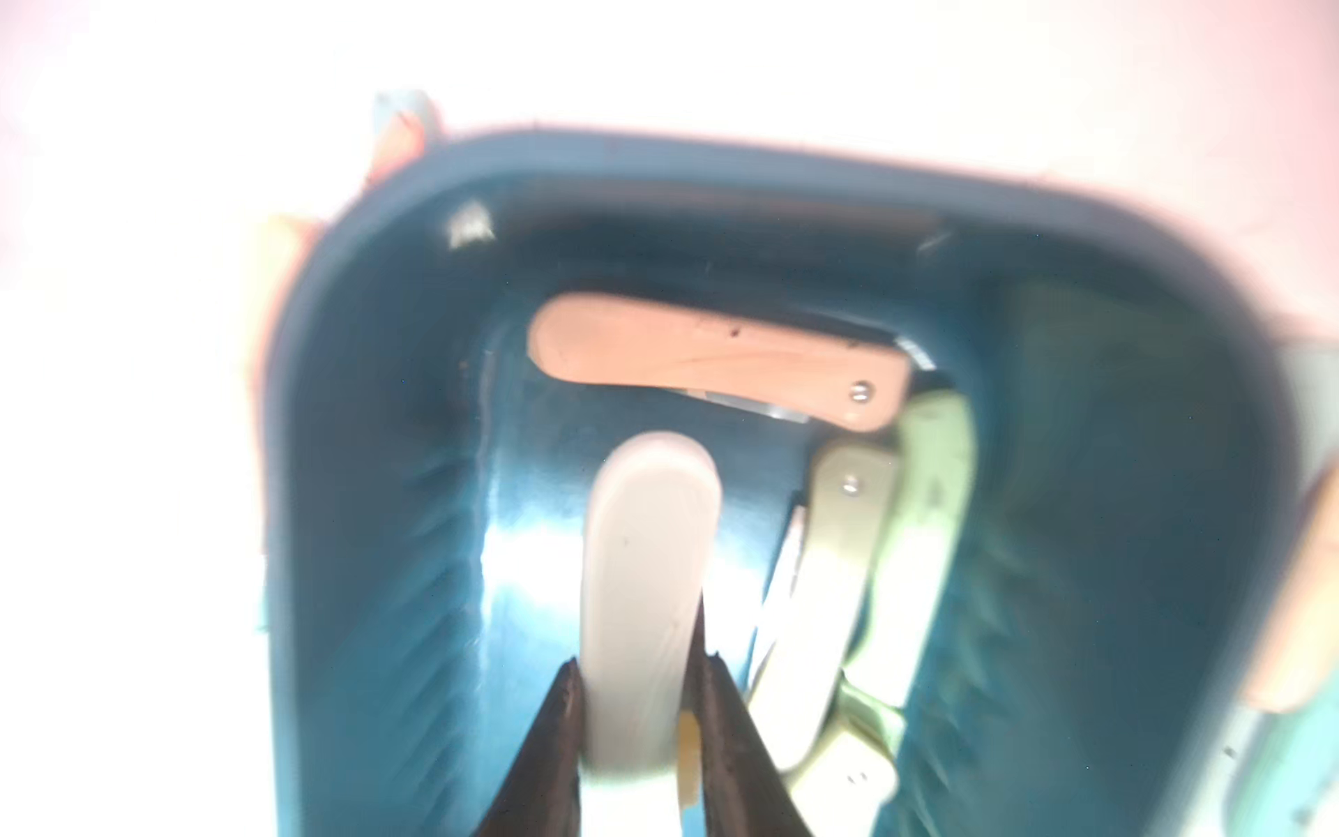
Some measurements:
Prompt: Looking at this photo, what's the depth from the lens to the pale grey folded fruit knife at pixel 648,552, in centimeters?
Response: Depth: 8.0 cm.

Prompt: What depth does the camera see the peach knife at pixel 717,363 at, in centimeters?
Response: Roughly 12.7 cm.

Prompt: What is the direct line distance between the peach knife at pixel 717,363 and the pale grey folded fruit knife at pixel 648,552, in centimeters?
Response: That's roughly 6.2 cm.

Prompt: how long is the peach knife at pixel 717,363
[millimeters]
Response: Estimated 102 mm.

